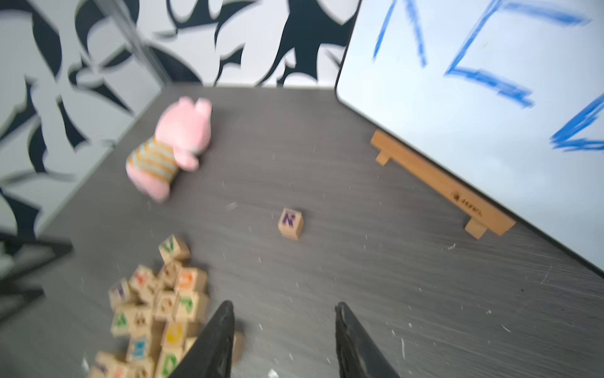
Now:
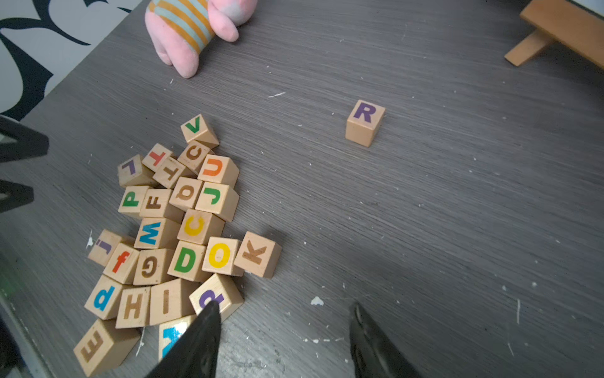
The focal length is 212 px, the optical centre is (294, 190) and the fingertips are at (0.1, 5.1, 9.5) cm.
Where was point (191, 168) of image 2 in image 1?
[168, 282]
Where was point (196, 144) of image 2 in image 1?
[171, 260]
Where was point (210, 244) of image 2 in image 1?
[187, 345]
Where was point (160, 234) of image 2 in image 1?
[147, 345]
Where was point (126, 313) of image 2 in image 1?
out of view
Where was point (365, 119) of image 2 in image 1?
[289, 224]
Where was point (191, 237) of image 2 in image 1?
[172, 342]
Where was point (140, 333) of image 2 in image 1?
out of view
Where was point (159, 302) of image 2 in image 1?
out of view
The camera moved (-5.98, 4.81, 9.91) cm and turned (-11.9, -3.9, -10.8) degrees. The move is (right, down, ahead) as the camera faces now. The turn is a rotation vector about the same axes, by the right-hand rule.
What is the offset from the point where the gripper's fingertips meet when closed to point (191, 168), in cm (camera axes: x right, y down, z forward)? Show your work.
In image 1: (168, 282)
Lens distortion: small, but non-square pixels can throw off triangulation
Depth by eye ≈ 23.3 cm
Right of the camera ≈ -11.4 cm
Down from the camera ≈ -2.2 cm
From the fingertips = (right, down, depth) - fingertips = (-11.4, -2.2, 23.3) - (0.1, 5.1, 9.5) = (-11.5, -7.3, 13.8) cm
Is that point where the fingertips would close? no
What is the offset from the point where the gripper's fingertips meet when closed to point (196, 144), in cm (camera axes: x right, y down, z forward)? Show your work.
In image 1: (171, 260)
Lens distortion: small, but non-square pixels can throw off triangulation
Depth by eye ≈ 24.4 cm
Right of the camera ≈ -11.3 cm
Down from the camera ≈ -4.9 cm
From the fingertips = (right, down, depth) - fingertips = (-11.3, -4.9, 24.4) - (0.1, 5.1, 9.5) = (-11.4, -10.0, 14.9) cm
Is that point where the fingertips would close? no
